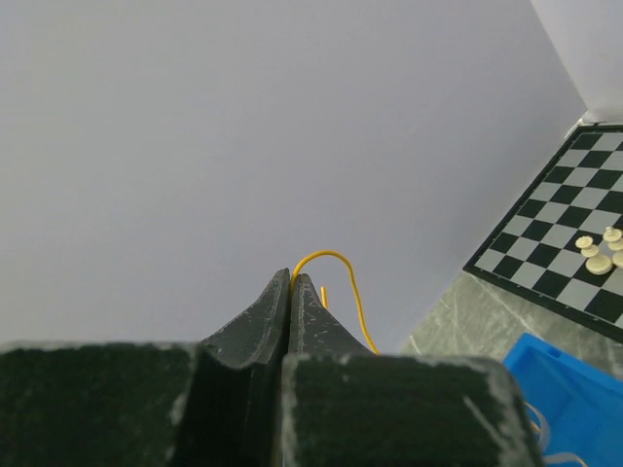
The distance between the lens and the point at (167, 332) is 51 centimetres.
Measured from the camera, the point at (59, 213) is 43 centimetres away.
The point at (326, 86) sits 50 centimetres from the camera.
